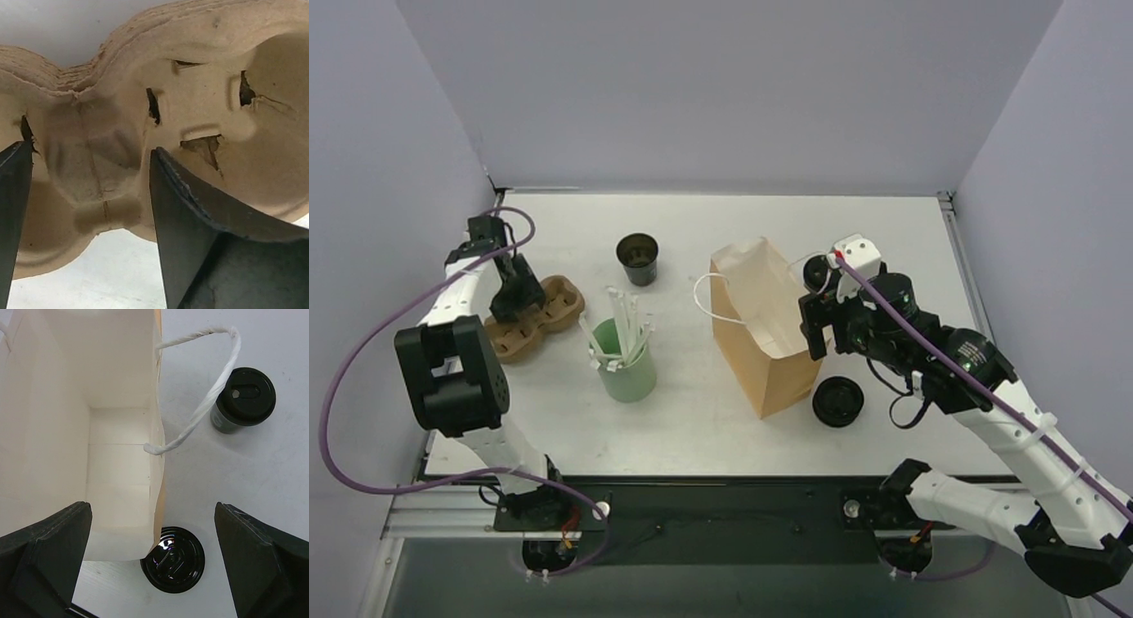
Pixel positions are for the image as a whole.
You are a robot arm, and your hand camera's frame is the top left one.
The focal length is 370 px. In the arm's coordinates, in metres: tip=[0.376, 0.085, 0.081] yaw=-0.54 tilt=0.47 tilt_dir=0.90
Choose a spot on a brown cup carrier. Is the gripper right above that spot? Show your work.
Brown cup carrier: at (262, 96)
Spot straight below the gripper: (88, 152)
Gap right in the image ≈ 0.082 m
Gap up in the image ≈ 0.012 m
Image right, in the arm's axes = (cos(yaw), sin(yaw)) = (cos(-0.54), sin(-0.54)) = (0.858, -0.514)
Image up, in the arm's axes = (-sin(yaw), cos(yaw)) = (0.514, 0.858)
Move = gap right × image right + gap up × image up = 0.082 × (0.858, -0.514) + 0.012 × (0.514, 0.858) = (0.077, -0.032) m
New position = tip + move = (0.376, 0.085) + (0.077, -0.032) = (0.453, 0.053) m
Distance to move = √(0.077² + (-0.032)²) = 0.083 m
Lined up (within 0.02 m)? 0.083 ≥ 0.02, so no
